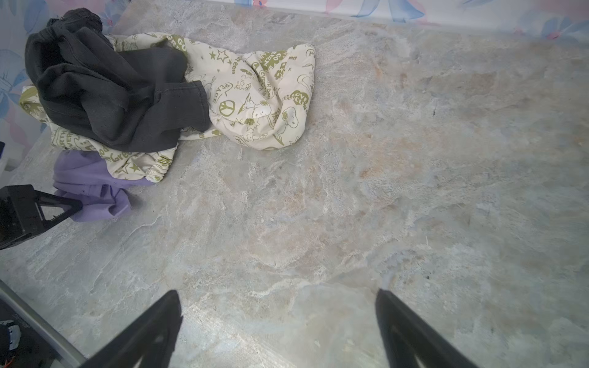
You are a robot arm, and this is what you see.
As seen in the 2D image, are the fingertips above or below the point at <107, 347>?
above
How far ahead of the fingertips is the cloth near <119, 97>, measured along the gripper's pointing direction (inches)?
about 11.0 inches
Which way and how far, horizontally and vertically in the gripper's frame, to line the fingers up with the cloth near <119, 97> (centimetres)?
left by 23.9 centimetres; up by 5.6 centimetres
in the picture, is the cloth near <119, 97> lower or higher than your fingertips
higher
